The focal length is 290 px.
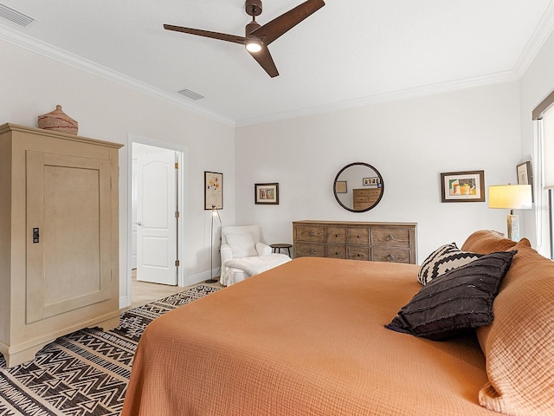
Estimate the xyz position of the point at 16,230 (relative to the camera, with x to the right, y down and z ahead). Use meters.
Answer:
(-2.04, 0.18, 2.30)

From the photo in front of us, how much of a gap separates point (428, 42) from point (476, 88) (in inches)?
52.8

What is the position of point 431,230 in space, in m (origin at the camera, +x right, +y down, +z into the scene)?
(2.06, 0.31, 3.90)

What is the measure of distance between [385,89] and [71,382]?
4491 millimetres

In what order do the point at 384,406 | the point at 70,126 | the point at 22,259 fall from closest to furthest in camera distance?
1. the point at 384,406
2. the point at 22,259
3. the point at 70,126

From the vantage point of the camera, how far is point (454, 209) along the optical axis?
3.79 meters

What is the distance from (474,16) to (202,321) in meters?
3.10

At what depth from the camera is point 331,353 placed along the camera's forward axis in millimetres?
1032

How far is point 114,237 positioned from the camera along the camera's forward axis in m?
3.03

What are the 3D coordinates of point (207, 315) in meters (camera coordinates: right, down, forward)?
(-0.33, 0.51, 1.38)

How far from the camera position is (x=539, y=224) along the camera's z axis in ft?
9.46

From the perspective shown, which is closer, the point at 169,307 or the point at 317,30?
the point at 317,30

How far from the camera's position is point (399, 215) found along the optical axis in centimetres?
409

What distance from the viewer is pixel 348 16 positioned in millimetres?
2412

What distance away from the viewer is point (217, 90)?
3984 mm

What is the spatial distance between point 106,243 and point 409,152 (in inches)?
152

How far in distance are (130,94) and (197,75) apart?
0.92 metres

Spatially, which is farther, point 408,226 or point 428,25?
point 408,226

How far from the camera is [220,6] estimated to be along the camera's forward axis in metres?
2.30

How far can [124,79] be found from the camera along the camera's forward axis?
3555 mm

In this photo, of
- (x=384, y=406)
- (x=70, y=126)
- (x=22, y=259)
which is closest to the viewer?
(x=384, y=406)

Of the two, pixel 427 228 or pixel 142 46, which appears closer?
pixel 142 46

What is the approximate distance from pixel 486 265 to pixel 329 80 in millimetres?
3071
